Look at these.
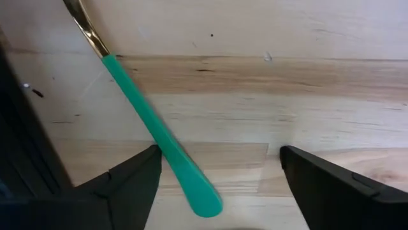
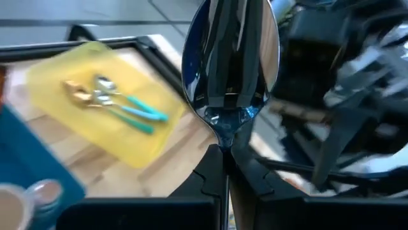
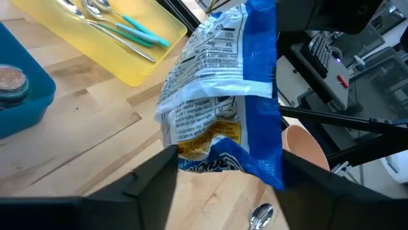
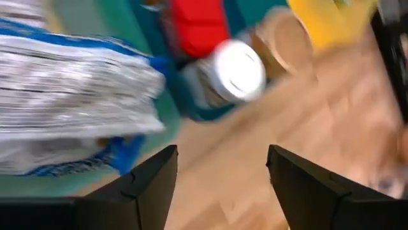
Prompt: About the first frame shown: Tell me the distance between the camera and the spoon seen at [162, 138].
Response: Depth: 3.8 inches.

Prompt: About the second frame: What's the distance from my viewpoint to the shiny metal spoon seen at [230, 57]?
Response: The camera is 3.6 inches from the shiny metal spoon seen at [230, 57].

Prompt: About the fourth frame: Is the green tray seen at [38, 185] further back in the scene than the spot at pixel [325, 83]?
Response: no

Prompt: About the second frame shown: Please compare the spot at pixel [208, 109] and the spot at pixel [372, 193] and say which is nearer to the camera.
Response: The spot at pixel [208, 109] is closer to the camera.

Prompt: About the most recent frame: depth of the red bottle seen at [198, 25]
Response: The red bottle seen at [198, 25] sits about 6.8 inches away.

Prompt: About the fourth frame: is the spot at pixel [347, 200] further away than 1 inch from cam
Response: yes

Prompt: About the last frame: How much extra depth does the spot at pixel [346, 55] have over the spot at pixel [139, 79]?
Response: Roughly 11.6 inches farther from the camera.

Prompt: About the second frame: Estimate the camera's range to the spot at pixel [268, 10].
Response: Looks like 3.4 inches.

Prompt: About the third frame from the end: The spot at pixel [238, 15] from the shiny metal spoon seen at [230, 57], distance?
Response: Estimated: 0.7 inches.

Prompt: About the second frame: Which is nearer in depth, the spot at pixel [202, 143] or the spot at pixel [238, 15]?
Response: The spot at pixel [238, 15], it seems.

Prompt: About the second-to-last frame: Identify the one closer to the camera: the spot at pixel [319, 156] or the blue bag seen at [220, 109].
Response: The blue bag seen at [220, 109] is closest.

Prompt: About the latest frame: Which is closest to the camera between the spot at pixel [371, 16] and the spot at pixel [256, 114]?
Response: The spot at pixel [256, 114], it seems.

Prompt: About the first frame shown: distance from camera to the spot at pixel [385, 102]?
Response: Roughly 3.5 inches.

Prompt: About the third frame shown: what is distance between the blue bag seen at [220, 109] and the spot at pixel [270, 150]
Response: roughly 1.1 inches

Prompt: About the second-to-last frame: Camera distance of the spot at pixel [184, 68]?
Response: Estimated at 4.2 inches.

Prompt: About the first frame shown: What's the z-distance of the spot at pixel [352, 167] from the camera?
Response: 4.4 inches or so.

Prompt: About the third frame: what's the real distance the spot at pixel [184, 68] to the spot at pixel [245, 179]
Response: roughly 14.0 inches

